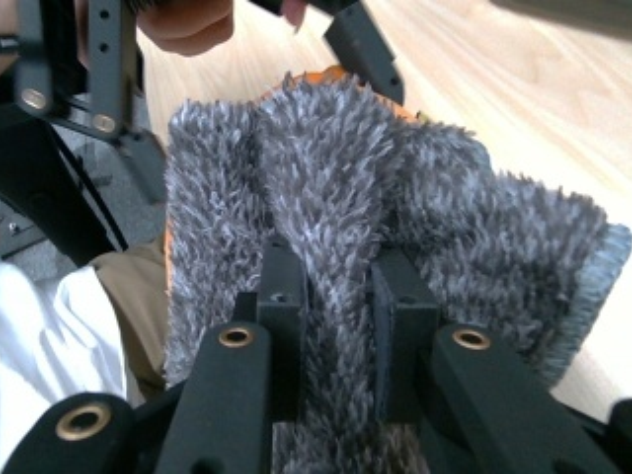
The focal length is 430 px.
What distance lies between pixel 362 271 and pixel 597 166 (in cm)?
19.3

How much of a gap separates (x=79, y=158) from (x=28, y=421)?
4.423 feet

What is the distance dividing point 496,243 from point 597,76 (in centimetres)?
22.1

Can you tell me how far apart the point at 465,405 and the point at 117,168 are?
1.46 metres

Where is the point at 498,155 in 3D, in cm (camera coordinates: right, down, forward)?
(9.8, -4.4, 23.9)

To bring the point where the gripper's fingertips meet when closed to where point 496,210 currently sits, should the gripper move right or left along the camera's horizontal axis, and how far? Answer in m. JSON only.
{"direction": "right", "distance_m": 0.036}

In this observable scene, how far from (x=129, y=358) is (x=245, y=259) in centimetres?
26.2

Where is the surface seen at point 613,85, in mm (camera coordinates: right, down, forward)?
(163, -83, 246)

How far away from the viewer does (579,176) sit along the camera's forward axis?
0.729 ft

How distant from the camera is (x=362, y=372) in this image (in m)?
0.08

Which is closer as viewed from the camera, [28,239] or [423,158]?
[423,158]

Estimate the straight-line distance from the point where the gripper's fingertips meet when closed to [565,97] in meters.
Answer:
0.21

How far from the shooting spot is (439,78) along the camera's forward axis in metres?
0.28

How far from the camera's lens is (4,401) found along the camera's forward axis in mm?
248

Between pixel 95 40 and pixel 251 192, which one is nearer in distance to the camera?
pixel 251 192

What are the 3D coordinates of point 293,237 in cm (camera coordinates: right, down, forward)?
(-0.5, 0.0, 9.1)

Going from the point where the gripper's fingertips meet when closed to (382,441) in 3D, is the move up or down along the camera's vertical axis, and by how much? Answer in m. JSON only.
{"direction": "down", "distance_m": 0.034}

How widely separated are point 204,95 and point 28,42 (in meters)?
0.21

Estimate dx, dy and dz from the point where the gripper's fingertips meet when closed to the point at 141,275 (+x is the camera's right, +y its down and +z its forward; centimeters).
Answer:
(-15.1, 2.7, 24.7)

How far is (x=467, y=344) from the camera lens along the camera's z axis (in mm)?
71

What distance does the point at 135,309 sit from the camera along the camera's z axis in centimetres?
33.8

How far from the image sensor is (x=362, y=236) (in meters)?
0.09

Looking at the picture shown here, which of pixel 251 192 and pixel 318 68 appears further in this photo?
pixel 318 68

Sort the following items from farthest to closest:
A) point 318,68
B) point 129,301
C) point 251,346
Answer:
1. point 129,301
2. point 318,68
3. point 251,346

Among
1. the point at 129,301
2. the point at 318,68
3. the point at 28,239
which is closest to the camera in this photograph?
the point at 318,68

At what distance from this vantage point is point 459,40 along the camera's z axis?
0.29 m

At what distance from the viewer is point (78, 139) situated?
147.7 centimetres
